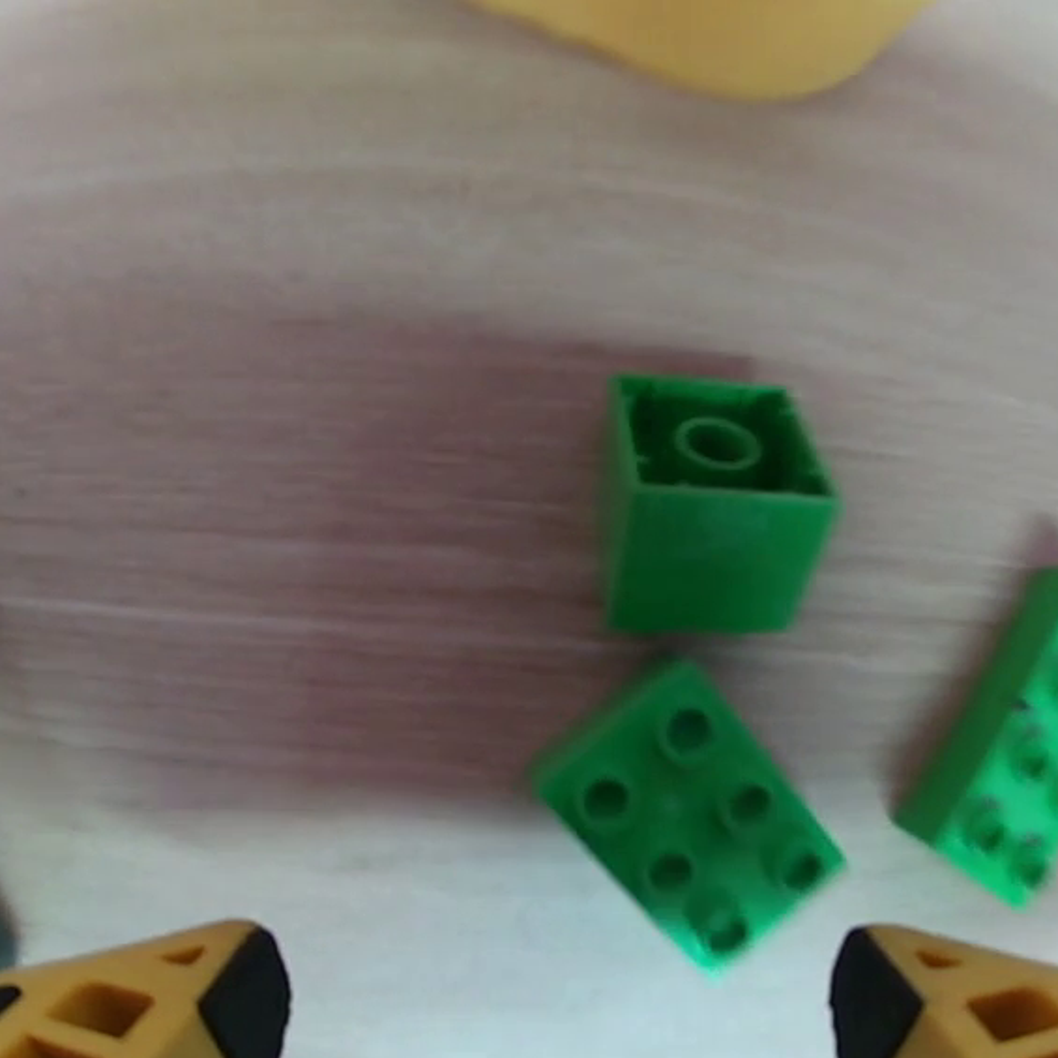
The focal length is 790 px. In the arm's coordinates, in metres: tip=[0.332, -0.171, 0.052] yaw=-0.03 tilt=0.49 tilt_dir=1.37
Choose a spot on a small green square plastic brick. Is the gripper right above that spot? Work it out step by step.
Small green square plastic brick: at (663, 785)
Spot straight below the gripper: (540, 857)
Offset right in the image ≈ 0.018 m
Offset up in the image ≈ 0.018 m
Image right, in the arm's axes = (cos(yaw), sin(yaw)) = (cos(-0.03), sin(-0.03)) = (1.000, -0.030)
Image up, in the arm's axes = (-sin(yaw), cos(yaw)) = (0.030, 1.000)
Move = offset right · image right + offset up · image up = 0.018 · (1.000, -0.030) + 0.018 · (0.030, 1.000) = (0.019, 0.017) m
Target = tip + move = (0.332, -0.171) + (0.019, 0.017) = (0.351, -0.154) m
Distance to move = √(0.019² + 0.017²) = 0.025 m
Lined up (within 0.02 m)? 0.025 ≥ 0.02, so no
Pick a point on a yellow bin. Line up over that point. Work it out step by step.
Yellow bin: at (736, 49)
Spot straight below the gripper: (540, 857)
Offset right in the image ≈ 0.032 m
Offset up in the image ≈ 0.143 m
Image right, in the arm's axes = (cos(yaw), sin(yaw)) = (cos(-0.03), sin(-0.03)) = (1.000, -0.030)
Image up, in the arm's axes = (-sin(yaw), cos(yaw)) = (0.030, 1.000)
Move = offset right · image right + offset up · image up = 0.032 · (1.000, -0.030) + 0.143 · (0.030, 1.000) = (0.036, 0.142) m
Target = tip + move = (0.332, -0.171) + (0.036, 0.142) = (0.368, -0.029) m
Distance to move = √(0.036² + 0.142²) = 0.146 m
Lined up before moving (within 0.02 m)? 0.146 ≥ 0.02, so no
